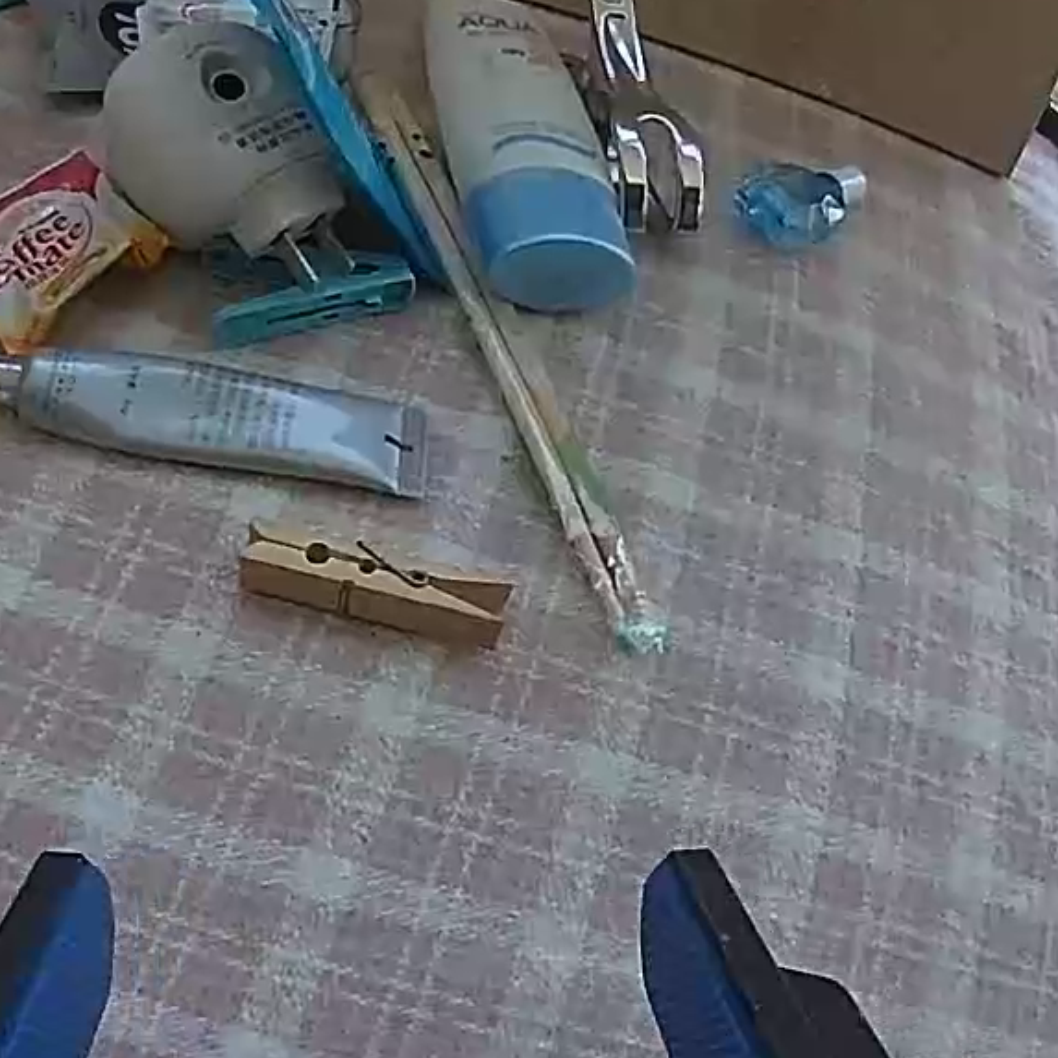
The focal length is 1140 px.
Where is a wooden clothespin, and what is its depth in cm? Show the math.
Pixel: (375, 584)
Endpoints: (240, 553), (505, 619)
Size in the image = sqrt((505 - 240)**2 + (619 - 553)**2) = 273 px
True size ~ 5.8 cm
Depth = focal length * true size / size in the image = 1140 * 5.8 / 273 = 24.2 cm
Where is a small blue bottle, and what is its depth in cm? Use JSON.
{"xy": [794, 196], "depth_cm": 32.1}
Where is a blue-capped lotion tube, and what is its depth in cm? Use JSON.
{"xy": [523, 137], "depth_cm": 29.6}
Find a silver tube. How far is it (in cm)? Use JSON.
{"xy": [200, 418], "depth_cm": 26.0}
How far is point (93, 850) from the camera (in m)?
0.215
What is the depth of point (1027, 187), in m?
0.377
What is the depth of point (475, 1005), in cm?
21.0
